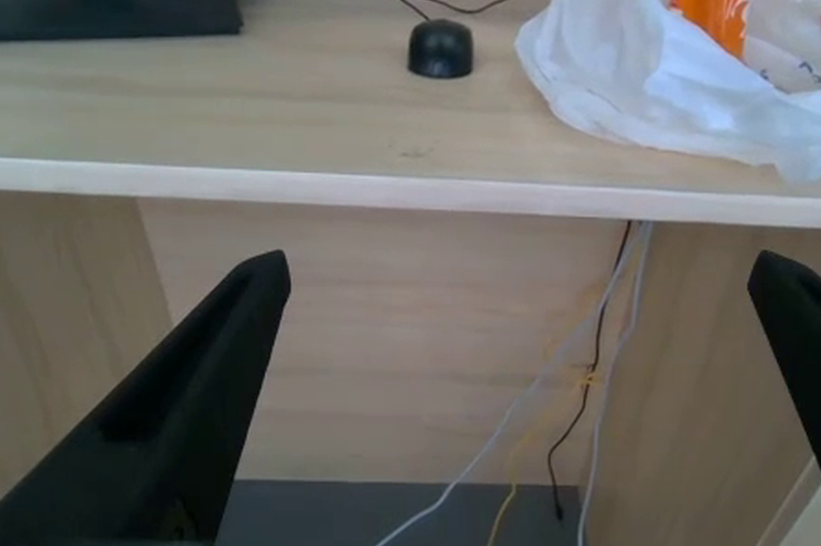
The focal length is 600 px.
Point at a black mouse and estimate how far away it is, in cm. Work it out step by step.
Pixel: (437, 52)
Edges: (409, 49), (472, 49)
Span in pixels = 472 − 409 = 63 px
Real span ≈ 4.8 cm
Distance from the camera = focal length × real span ÷ span in pixels = 600 × 4.8 ÷ 63 = 45.7 cm
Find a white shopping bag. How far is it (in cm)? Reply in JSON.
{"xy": [809, 109], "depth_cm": 29.0}
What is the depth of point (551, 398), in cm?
108.3
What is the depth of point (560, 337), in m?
1.010
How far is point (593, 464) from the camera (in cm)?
113.0
